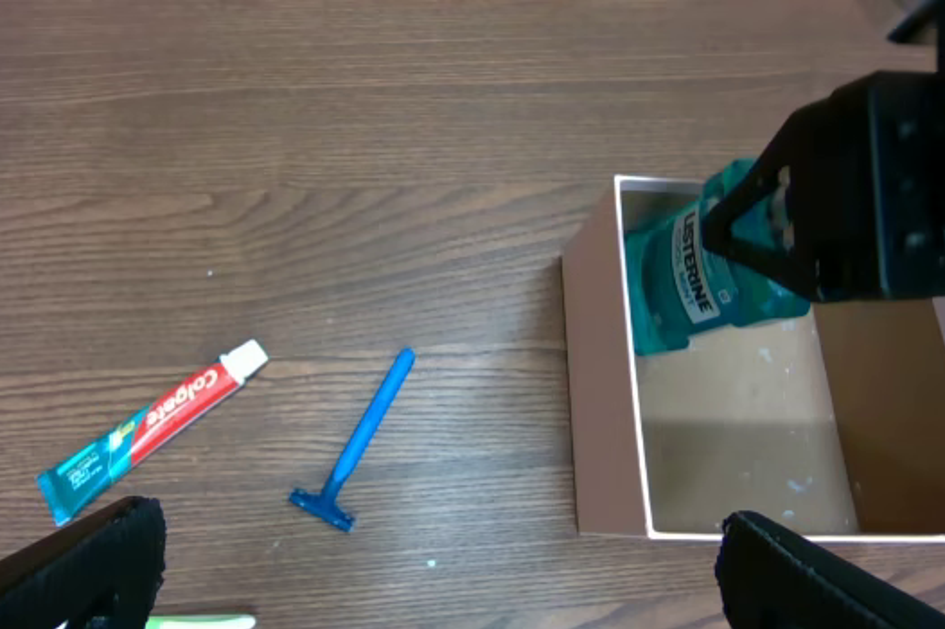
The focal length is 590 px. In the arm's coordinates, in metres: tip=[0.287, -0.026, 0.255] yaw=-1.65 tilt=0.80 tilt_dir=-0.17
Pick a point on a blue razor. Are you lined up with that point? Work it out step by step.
Blue razor: at (318, 504)
Where the gripper would land if it went straight down: (394, 532)
Offset right in the image ≈ -0.044 m
Offset up in the image ≈ 0.016 m
Image right, in the arm's axes = (cos(yaw), sin(yaw)) = (cos(-1.65), sin(-1.65)) = (-0.079, -0.997)
Image up, in the arm's axes = (-sin(yaw), cos(yaw)) = (0.997, -0.079)
Move = offset right × image right + offset up × image up = -0.044 × (-0.079, -0.997) + 0.016 × (0.997, -0.079) = (0.019, 0.043) m
Goal = tip + move = (0.287, -0.026) + (0.019, 0.043) = (0.306, 0.017) m
Length of the move = √(0.019² + 0.043²) = 0.047 m
Lined up (within 0.02 m)? 0.047 ≥ 0.02, so no
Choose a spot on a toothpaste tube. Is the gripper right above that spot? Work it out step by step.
Toothpaste tube: at (83, 477)
Where the gripper would land if it went straight down: (394, 532)
Offset right in the image ≈ -0.180 m
Offset up in the image ≈ 0.028 m
Image right, in the arm's axes = (cos(yaw), sin(yaw)) = (cos(-1.65), sin(-1.65)) = (-0.079, -0.997)
Image up, in the arm's axes = (-sin(yaw), cos(yaw)) = (0.997, -0.079)
Move = offset right × image right + offset up × image up = -0.180 × (-0.079, -0.997) + 0.028 × (0.997, -0.079) = (0.042, 0.177) m
Goal = tip + move = (0.287, -0.026) + (0.042, 0.177) = (0.329, 0.151) m
Length of the move = √(0.042² + 0.177²) = 0.182 m
Lined up (within 0.02 m)? 0.182 ≥ 0.02, so no
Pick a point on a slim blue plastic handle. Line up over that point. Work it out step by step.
Slim blue plastic handle: at (378, 407)
Where the gripper would land if it went straight down: (394, 532)
Offset right in the image ≈ -0.013 m
Offset up in the image ≈ 0.072 m
Image right, in the arm's axes = (cos(yaw), sin(yaw)) = (cos(-1.65), sin(-1.65)) = (-0.079, -0.997)
Image up, in the arm's axes = (-sin(yaw), cos(yaw)) = (0.997, -0.079)
Move = offset right × image right + offset up × image up = -0.013 × (-0.079, -0.997) + 0.072 × (0.997, -0.079) = (0.073, 0.007) m
Goal = tip + move = (0.287, -0.026) + (0.073, 0.007) = (0.360, -0.019) m
Length of the move = √(0.073² + 0.007²) = 0.073 m
Lined up before the move (within 0.02 m)? 0.073 ≥ 0.02, so no
